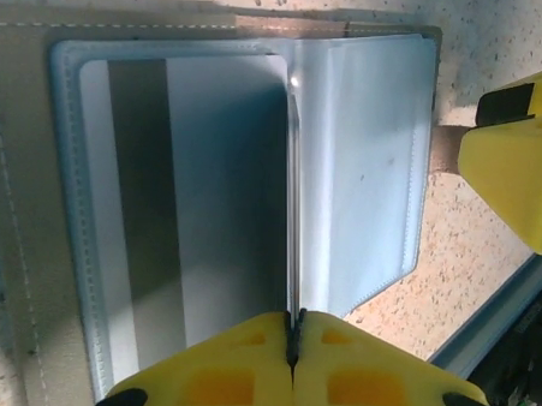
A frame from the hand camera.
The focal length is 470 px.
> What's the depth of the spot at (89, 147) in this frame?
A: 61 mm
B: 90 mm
B
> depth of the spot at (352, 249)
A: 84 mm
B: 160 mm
B
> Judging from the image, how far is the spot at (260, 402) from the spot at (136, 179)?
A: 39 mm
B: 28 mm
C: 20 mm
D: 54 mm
D
